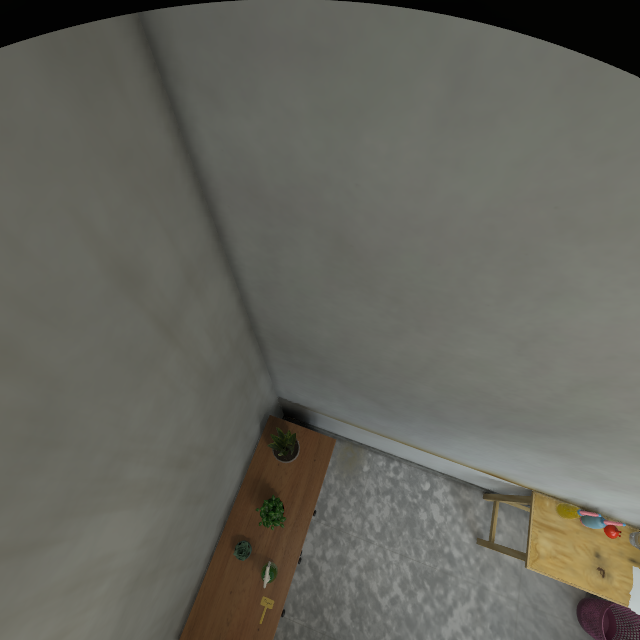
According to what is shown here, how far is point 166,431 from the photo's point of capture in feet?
2.828

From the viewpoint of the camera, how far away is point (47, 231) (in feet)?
1.309

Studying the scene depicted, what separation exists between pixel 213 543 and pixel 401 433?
1.120 metres

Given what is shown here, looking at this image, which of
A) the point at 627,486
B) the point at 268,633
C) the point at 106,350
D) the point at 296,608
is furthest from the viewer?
the point at 296,608

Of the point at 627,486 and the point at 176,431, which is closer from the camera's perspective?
the point at 176,431

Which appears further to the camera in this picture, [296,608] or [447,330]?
[296,608]

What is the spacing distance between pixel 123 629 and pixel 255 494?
3.220 ft

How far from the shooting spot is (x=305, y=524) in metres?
1.909

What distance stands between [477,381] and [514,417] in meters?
0.279

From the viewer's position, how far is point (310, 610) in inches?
95.15

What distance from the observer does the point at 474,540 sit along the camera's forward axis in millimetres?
2613

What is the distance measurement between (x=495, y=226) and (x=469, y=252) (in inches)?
2.72

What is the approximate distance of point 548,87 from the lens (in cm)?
34.8

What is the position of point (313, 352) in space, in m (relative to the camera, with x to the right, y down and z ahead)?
(-0.023, 0.115, 1.279)

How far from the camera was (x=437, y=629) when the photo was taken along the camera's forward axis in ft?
7.854

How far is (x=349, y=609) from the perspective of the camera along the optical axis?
7.956 ft

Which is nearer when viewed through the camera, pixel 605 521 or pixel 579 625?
pixel 605 521

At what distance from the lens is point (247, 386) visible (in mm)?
1471

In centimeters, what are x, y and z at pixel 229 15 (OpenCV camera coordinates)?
(-9.8, -32.9, 38.9)

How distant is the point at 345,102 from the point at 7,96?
0.333 m

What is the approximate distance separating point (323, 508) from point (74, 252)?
8.844ft

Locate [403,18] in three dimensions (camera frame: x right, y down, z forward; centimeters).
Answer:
(7.9, -28.4, 33.9)

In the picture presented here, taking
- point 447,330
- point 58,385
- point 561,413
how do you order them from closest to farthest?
point 58,385 < point 447,330 < point 561,413
